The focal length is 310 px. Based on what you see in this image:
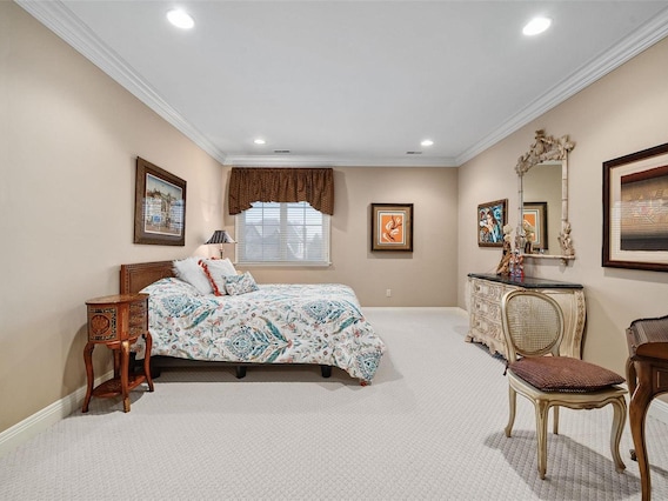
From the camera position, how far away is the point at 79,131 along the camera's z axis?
92.6 inches

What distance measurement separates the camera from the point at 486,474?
163 centimetres

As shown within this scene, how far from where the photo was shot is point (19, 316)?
1906 mm

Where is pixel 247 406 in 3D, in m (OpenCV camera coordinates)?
(-0.65, 1.18, 2.37)

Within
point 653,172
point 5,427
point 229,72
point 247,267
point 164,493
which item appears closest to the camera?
point 164,493

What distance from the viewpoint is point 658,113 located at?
2.18m

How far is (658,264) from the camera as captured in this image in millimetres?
2143

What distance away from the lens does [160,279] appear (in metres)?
3.34

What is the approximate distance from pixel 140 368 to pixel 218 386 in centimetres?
83

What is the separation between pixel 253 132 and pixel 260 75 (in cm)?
150

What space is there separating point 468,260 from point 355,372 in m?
3.29

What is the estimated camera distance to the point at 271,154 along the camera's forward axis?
5334 mm

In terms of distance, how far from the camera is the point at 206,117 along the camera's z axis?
150 inches

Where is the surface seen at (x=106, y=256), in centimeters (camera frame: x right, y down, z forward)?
(-192, 5, 265)

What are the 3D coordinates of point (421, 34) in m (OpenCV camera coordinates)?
(0.65, -1.59, 2.28)

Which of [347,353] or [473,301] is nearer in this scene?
[347,353]

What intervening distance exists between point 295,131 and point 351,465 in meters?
3.81

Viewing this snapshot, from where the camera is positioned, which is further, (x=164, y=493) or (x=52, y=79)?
(x=52, y=79)

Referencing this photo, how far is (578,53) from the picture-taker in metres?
2.50

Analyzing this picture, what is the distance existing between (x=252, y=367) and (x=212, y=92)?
2829 mm

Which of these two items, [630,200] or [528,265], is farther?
[528,265]

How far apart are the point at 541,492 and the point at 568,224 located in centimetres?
243

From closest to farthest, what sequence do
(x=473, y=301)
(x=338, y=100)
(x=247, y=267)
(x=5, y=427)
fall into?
(x=5, y=427), (x=338, y=100), (x=473, y=301), (x=247, y=267)
